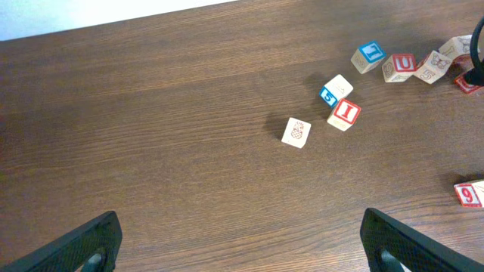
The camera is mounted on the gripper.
Q1. To slide the red-lettered block located at <467, 88> toward the centre of the photo, which side of it should you push on, right or left?
A1. Right.

Q2. Would a sideways shift to the camera's right take the gripper away from or toward the red-lettered block located at <467, 88>?
A2. Toward.

Q3. If the dog block located at <398, 67> gets towed away from the middle of the image, which side goes last, left or right?
A3. Left.

